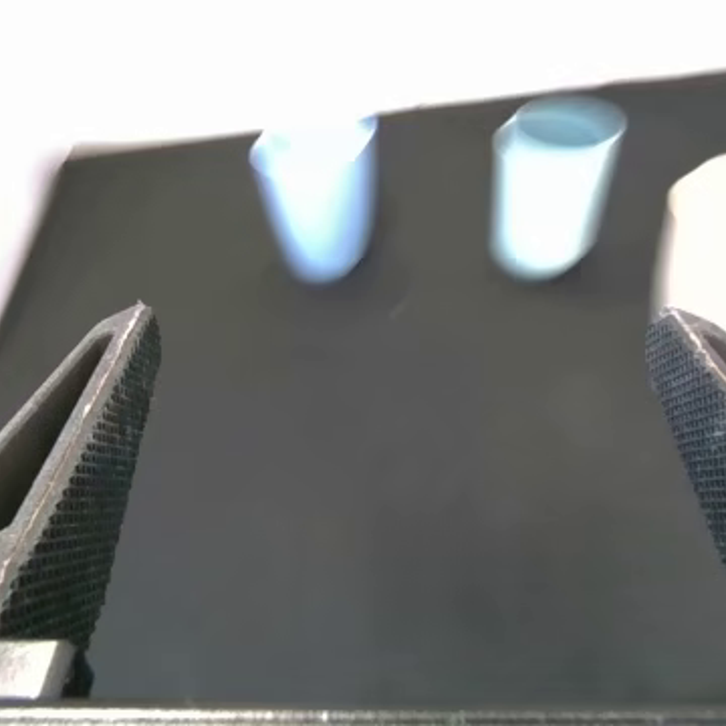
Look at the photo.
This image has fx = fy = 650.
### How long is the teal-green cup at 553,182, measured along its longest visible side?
13.3 cm.

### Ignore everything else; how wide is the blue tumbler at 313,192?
8.4 cm.

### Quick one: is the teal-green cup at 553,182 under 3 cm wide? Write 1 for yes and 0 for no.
0

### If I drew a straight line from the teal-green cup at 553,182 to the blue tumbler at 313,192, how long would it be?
15.9 cm.

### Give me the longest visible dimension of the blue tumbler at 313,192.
12.0 cm.

